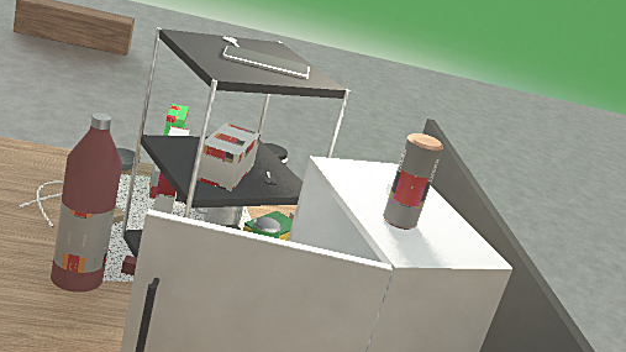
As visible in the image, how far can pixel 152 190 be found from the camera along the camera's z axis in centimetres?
167.2

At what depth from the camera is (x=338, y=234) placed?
132.4 centimetres

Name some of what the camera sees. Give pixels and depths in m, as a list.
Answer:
- bottle (87,209): 1.243 m
- phone (266,62): 1.282 m
- can (413,180): 1.043 m
- box (227,156): 1.271 m

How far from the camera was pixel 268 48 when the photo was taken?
1.402m

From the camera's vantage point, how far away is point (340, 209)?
1.300m

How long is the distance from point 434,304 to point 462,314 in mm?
57

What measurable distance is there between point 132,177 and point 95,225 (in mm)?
204

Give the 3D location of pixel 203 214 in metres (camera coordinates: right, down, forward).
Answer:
(-0.238, 0.083, 1.632)

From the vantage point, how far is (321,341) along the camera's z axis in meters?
1.006

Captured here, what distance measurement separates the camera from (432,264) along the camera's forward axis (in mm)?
999

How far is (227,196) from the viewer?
50.05 inches

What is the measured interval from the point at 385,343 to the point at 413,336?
0.137 feet

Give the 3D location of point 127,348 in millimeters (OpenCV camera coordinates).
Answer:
(-248, 232, 1018)

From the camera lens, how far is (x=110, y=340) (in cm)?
121.6
